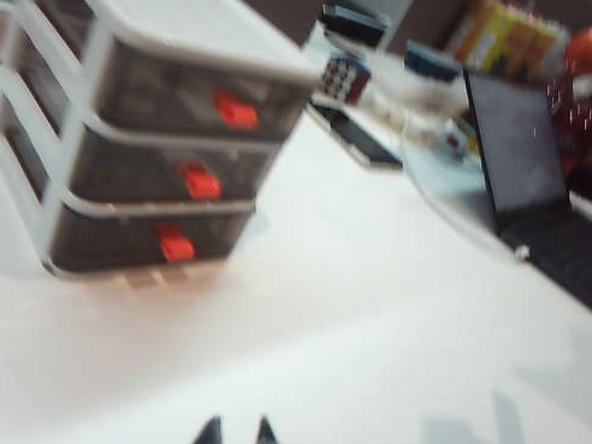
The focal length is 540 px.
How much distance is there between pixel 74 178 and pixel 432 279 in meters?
0.340

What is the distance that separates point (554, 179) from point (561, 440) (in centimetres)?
53.7

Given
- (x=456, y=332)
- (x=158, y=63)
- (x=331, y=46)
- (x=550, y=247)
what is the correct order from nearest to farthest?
(x=158, y=63), (x=456, y=332), (x=550, y=247), (x=331, y=46)

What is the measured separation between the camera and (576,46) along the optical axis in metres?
0.904

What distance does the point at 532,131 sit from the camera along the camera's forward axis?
0.802 m

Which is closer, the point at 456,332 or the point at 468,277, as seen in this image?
the point at 456,332

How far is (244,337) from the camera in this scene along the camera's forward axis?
34.2 cm

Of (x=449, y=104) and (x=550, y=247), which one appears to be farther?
(x=449, y=104)

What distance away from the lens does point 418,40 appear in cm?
103.4

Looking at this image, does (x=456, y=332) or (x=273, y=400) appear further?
(x=456, y=332)

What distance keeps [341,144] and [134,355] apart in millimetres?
467

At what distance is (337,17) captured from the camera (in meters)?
1.365

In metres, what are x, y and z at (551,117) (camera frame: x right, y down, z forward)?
(0.413, -0.169, 0.889)

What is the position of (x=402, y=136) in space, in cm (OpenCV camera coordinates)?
(16.4, -13.2, 84.2)

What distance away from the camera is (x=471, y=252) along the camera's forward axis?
60.3 centimetres

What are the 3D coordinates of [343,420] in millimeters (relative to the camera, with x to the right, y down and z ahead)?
(28, 116, 321)

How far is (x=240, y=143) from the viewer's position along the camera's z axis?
32.3cm

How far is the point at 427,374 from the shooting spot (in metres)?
0.390

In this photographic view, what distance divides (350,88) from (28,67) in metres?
0.585

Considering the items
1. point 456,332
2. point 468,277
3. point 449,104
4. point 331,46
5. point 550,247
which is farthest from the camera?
point 331,46

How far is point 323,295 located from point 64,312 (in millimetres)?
188

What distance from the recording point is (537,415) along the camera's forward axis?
0.403m

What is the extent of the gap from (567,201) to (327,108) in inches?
16.06
